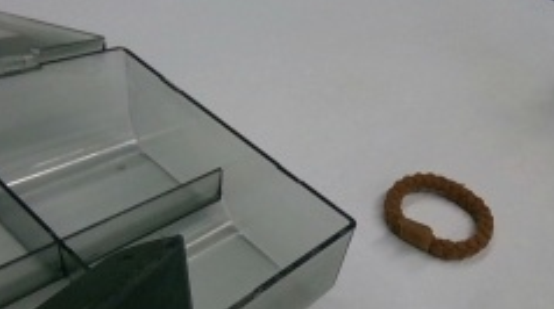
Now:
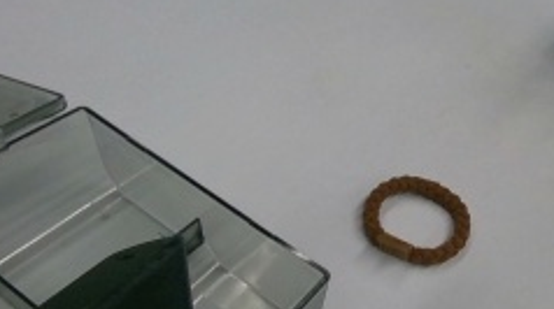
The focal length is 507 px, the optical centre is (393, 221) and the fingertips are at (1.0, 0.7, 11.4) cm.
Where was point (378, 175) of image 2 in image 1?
[403, 170]
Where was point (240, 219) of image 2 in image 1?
[268, 163]
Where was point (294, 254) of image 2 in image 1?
[320, 198]
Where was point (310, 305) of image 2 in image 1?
[331, 251]
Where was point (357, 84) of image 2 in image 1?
[385, 93]
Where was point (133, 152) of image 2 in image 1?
[165, 93]
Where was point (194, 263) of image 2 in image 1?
[205, 221]
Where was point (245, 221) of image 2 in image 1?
[273, 165]
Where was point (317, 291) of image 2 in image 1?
[341, 236]
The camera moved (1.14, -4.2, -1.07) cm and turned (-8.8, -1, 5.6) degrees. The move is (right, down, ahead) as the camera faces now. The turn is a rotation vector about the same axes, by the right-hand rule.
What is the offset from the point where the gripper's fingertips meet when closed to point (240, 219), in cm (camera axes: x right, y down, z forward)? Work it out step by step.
In image 1: (268, 163)
Lens distortion: small
With the camera's turn undone = (268, 163) rotated by (8.8, 1, -5.6) degrees = (265, 95)
Shift in y = 95 - 219 = -124 px
Pixels from centre = 95 - 221 = -126 px
Depth = (focal length * move down - pixels from centre * move ahead) / shift = (507 * (-4.2) - (-126) * (-1.07)) / (-124) = (-2129.4 - 134.82) / (-124) = -2264.22 / (-124) = 18.3 cm
Right of the camera = (x - centre x) * depth / focal length = (240 - 393) * 18.3 / 507 = -5.5 cm
Down from the camera = (y - centre y) * depth / focal length = (219 - 221) * 18.3 / 507 = -0.1 cm
Offset = (right, down, depth) - fingertips = (-5.5, -0.1, 18.3) - (1.0, 0.7, 11.4) = (-6.5, -0.8, 6.9) cm
Between the fingers? no
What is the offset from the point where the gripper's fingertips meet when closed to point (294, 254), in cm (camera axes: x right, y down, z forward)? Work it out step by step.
In image 1: (320, 198)
Lens distortion: small
With the camera's turn undone = (320, 198) rotated by (8.8, 1, -5.6) degrees = (322, 126)
Shift in y = 126 - 254 = -128 px
Pixels from centre = 126 - 221 = -95 px
Depth = (focal length * move down - pixels from centre * move ahead) / shift = (507 * (-4.2) - (-95) * (-1.07)) / (-128) = (-2129.4 - 101.65) / (-128) = -2231.05 / (-128) = 17.4 cm
Right of the camera = (x - centre x) * depth / focal length = (294 - 393) * 17.4 / 507 = -3.4 cm
Down from the camera = (y - centre y) * depth / focal length = (254 - 221) * 17.4 / 507 = 1.1 cm
Offset = (right, down, depth) - fingertips = (-3.4, 1.1, 17.4) - (1.0, 0.7, 11.4) = (-4.4, 0.4, 6.0) cm
Between the fingers? no
